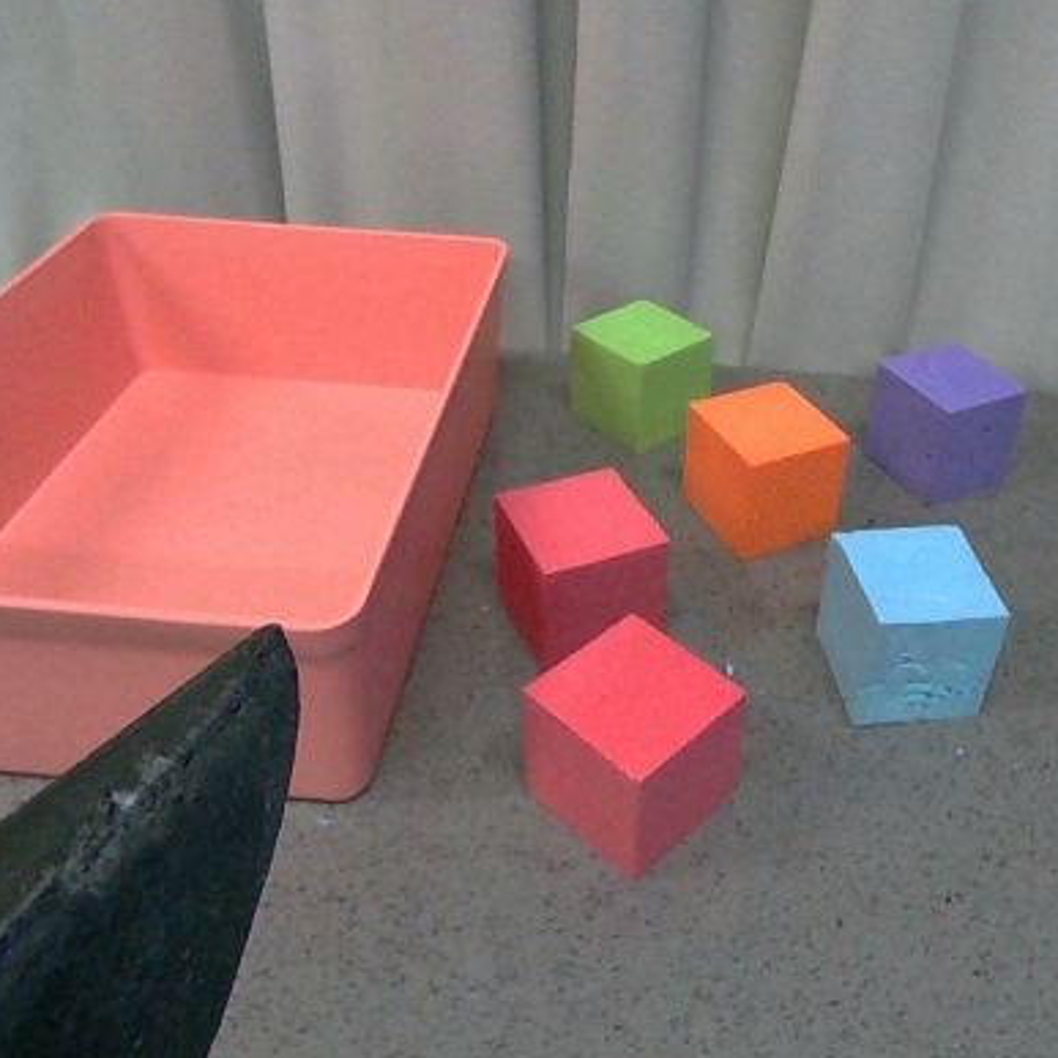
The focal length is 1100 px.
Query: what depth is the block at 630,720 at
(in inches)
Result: ~15.3 inches
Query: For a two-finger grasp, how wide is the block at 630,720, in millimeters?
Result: ~81 millimeters
